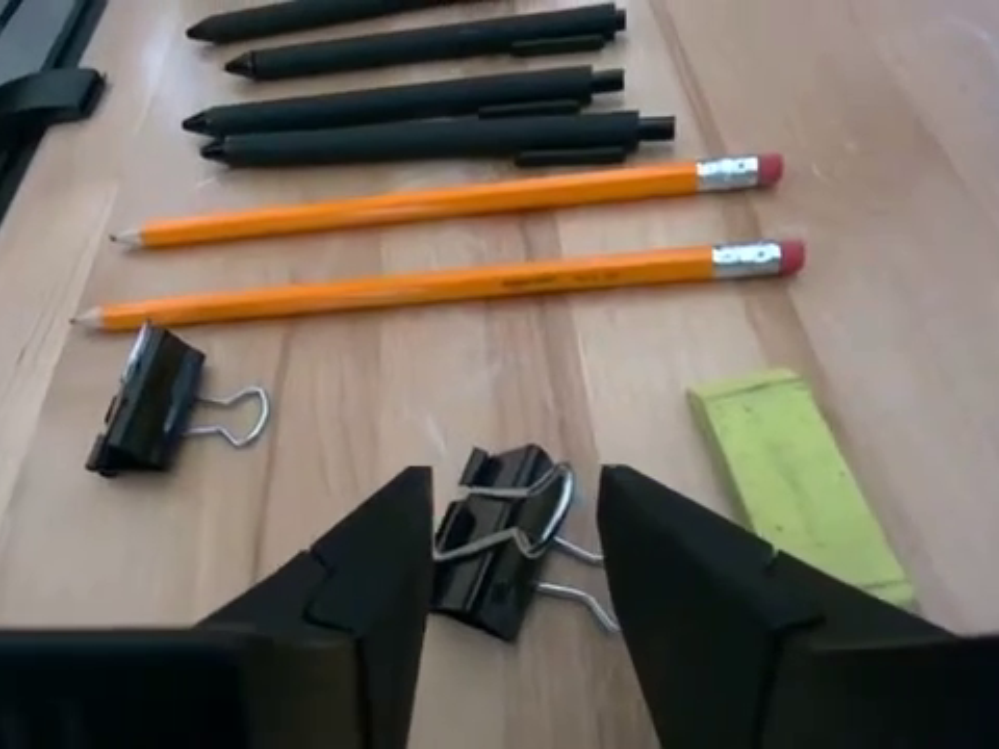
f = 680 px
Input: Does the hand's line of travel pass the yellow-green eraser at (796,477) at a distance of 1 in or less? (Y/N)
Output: N
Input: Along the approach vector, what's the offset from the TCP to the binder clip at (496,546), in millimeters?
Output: 7
